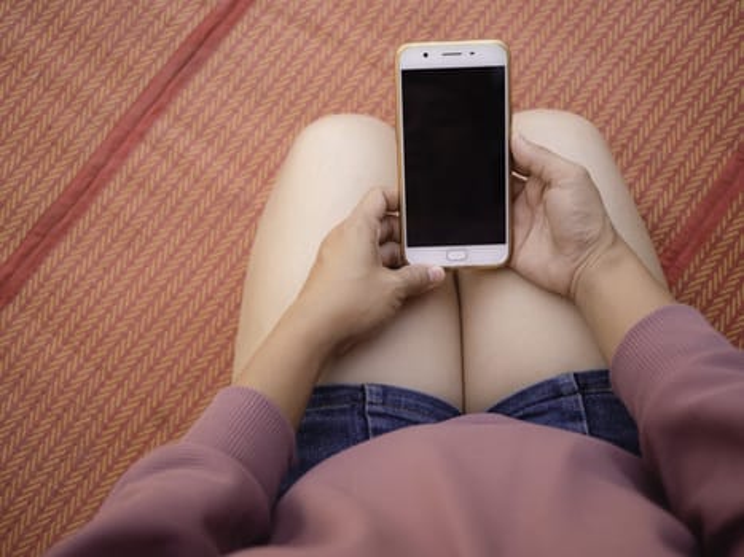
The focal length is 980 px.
How wide should I open the fingers to get around the smartphone at (454, 153), in mm? Roughly is fine. Format: JSON
=> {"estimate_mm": 82}
Determine the length of the smartphone at (454, 153). Report lengths in mm. Roughly is fine. Format: JSON
=> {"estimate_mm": 170}
The smartphone at (454, 153) — depth, in mm? Roughly is fine. Format: JSON
=> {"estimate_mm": 744}
